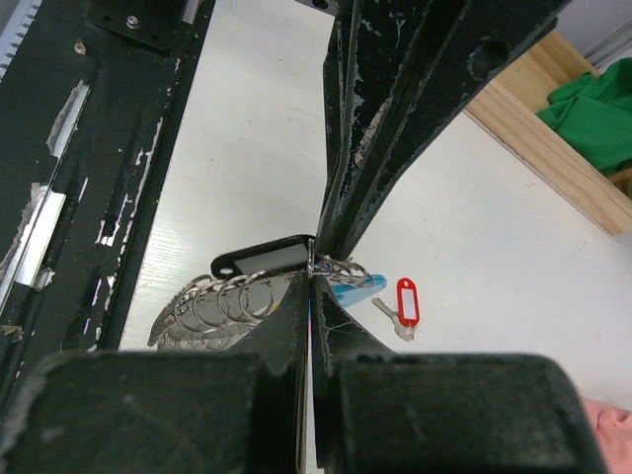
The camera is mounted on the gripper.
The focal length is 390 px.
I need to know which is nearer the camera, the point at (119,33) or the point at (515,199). The point at (119,33).
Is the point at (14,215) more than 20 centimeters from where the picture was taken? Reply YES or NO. YES.
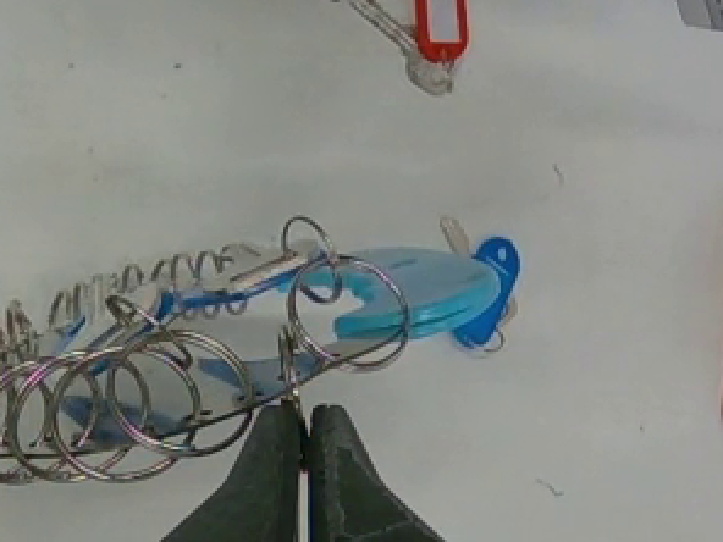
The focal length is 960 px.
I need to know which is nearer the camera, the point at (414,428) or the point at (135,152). The point at (135,152).
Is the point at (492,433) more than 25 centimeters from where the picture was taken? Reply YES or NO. YES.
